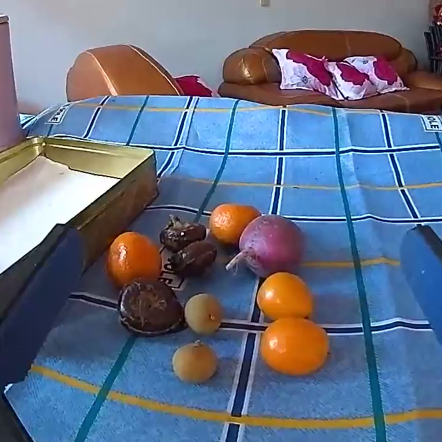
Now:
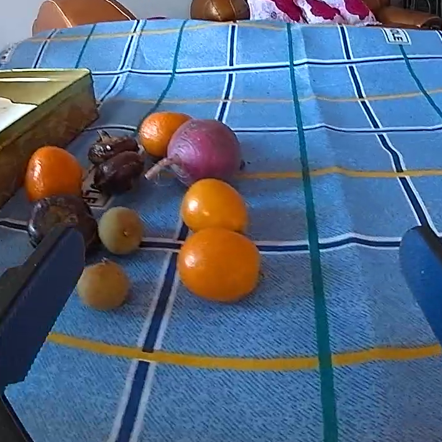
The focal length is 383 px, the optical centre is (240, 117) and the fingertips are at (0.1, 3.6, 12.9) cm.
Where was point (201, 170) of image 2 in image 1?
[272, 263]
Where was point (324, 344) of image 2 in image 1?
[378, 407]
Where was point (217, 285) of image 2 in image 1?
[291, 362]
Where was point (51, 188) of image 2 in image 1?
[137, 272]
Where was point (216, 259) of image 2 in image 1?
[291, 341]
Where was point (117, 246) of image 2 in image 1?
[202, 328]
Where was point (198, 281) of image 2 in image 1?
[276, 359]
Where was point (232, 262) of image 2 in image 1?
[304, 343]
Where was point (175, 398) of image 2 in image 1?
out of view
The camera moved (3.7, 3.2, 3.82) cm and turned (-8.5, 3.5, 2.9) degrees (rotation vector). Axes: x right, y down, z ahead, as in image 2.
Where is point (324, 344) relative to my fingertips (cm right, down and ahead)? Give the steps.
In image 1: (378, 407)
Lens distortion: too large to triangulate
Depth by eye ≈ 14.7 cm
Right of the camera ≈ 3.8 cm
Down from the camera ≈ 10.2 cm
From the fingertips = (right, down, depth) - fingertips = (3.8, 10.2, 14.7) - (0.1, 3.6, 12.9) = (3.7, 6.6, 1.8) cm
Between the fingers? no
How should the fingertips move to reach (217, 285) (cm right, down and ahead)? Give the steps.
In image 1: (291, 362)
Lens distortion: too large to triangulate
Depth by eye ≈ 16.6 cm
Right of the camera ≈ -1.1 cm
Down from the camera ≈ 7.8 cm
From the fingertips = (right, down, depth) - fingertips = (-1.1, 7.8, 16.6) - (0.1, 3.6, 12.9) = (-1.2, 4.2, 3.7) cm
Between the fingers? no
